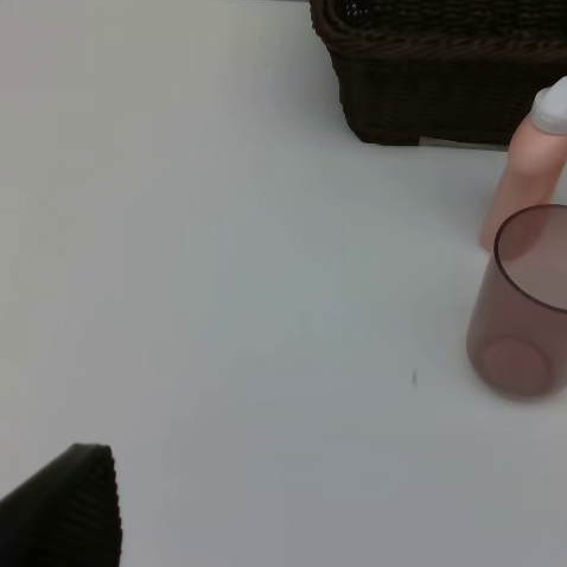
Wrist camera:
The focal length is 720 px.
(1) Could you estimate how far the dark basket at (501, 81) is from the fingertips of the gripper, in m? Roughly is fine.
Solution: about 0.39m
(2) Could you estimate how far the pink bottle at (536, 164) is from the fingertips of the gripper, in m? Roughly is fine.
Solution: about 0.32m
